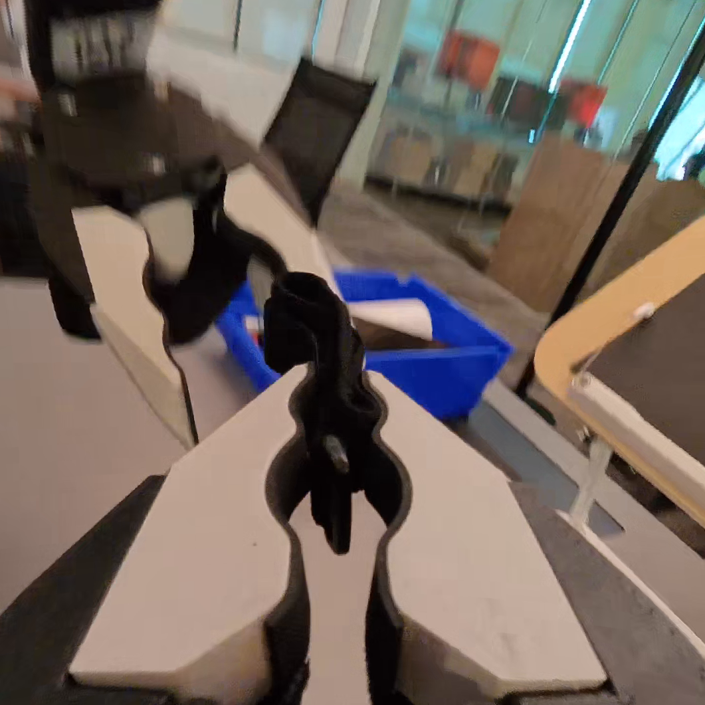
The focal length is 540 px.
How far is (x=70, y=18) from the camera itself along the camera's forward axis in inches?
8.00

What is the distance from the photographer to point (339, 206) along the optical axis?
15.373 ft

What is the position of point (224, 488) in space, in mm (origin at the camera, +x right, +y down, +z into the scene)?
(-22, 24, 89)

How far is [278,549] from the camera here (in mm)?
76

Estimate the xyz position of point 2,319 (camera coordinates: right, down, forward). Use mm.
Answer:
(-387, -30, 593)

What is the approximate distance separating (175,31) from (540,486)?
523.6cm

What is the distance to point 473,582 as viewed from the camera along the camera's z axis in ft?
0.236

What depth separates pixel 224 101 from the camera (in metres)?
5.079

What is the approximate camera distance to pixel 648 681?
5.9cm

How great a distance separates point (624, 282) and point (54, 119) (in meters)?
0.426

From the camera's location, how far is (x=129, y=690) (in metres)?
0.056

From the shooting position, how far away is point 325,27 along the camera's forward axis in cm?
519.1

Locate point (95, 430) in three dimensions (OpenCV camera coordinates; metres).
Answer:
(-0.234, 0.075, 0.474)

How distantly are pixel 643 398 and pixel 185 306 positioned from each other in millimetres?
319

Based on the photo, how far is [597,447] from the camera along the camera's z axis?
0.418 m
